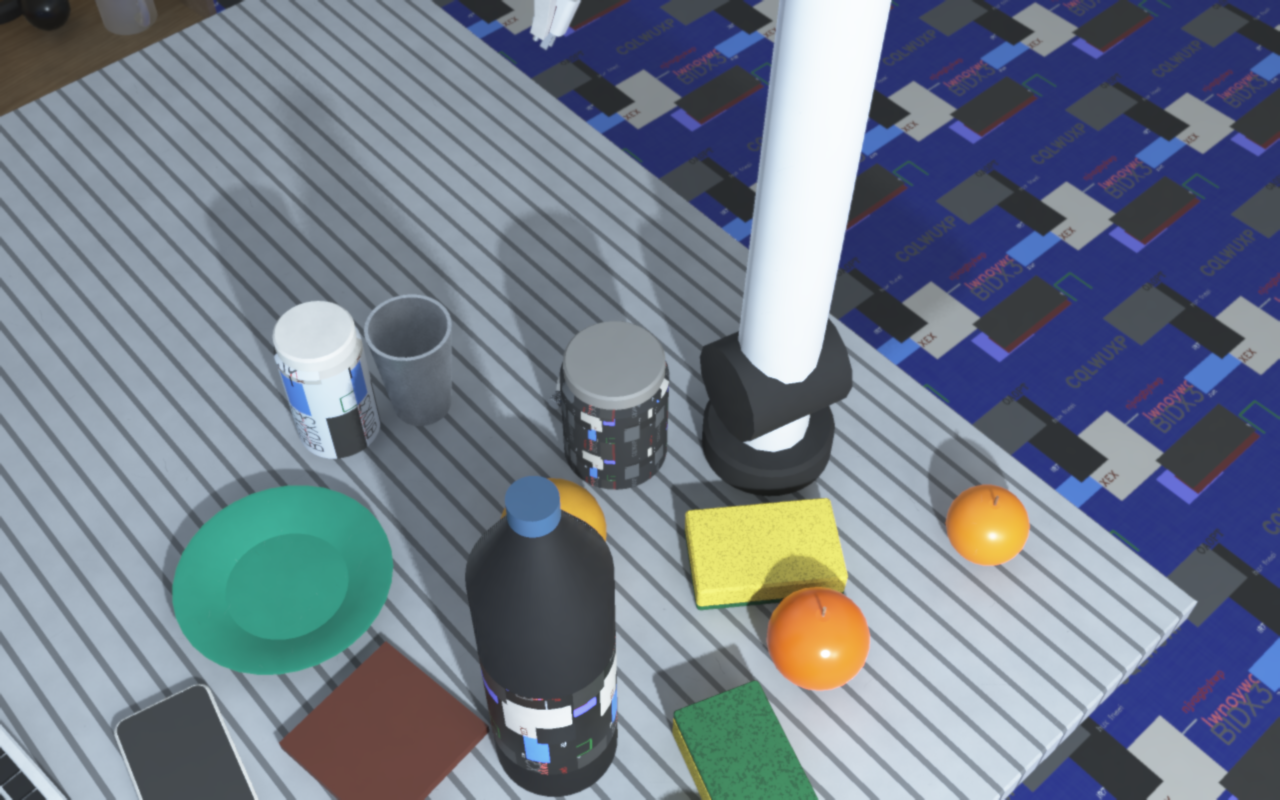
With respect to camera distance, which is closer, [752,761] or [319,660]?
[752,761]

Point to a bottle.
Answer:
(546, 641)

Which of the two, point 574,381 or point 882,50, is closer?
point 574,381

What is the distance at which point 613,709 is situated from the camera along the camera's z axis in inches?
37.44

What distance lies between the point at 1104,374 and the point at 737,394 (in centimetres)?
138.3

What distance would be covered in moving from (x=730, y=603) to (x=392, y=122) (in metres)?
0.632

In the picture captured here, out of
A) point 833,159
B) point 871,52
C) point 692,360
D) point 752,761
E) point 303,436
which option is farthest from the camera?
point 692,360

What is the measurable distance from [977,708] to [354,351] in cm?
53.8

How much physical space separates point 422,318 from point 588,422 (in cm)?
18.1

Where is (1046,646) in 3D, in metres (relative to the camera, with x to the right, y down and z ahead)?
(0.305, 0.185, 1.066)

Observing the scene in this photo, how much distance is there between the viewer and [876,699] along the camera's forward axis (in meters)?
1.040

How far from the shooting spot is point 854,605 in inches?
40.22

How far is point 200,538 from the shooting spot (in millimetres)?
1101

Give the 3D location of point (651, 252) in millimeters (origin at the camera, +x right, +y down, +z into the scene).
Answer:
(11, -136, 1311)

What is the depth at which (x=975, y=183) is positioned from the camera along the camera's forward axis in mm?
2543

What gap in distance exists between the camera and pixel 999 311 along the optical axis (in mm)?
2358

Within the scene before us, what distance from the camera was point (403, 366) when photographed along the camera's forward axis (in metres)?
1.111

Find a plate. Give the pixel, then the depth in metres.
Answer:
[282,580], 1.094 metres

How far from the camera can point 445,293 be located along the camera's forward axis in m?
1.280
